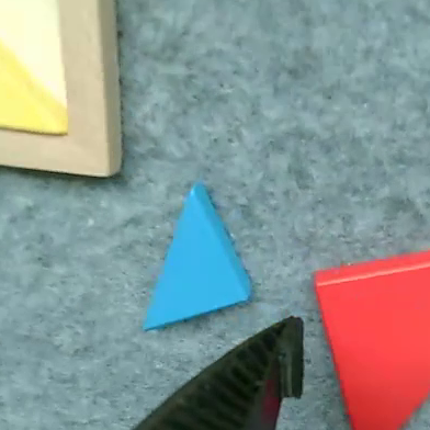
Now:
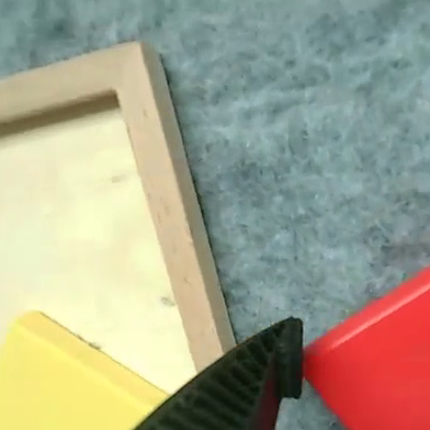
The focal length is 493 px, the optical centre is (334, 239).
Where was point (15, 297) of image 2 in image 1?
out of view
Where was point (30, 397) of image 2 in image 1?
out of view
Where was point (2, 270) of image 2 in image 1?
out of view
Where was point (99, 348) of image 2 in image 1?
out of view
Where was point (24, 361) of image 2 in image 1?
out of view
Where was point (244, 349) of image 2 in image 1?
on the gripper
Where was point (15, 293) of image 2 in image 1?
out of view
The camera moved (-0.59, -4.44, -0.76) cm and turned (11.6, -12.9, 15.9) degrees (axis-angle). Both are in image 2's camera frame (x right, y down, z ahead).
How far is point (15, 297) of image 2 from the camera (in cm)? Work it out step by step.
In image 1: out of view, so can't triangulate
Depth: about 14.6 cm
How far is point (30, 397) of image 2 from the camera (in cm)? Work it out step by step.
In image 1: out of view, so can't triangulate
Depth: about 14.4 cm
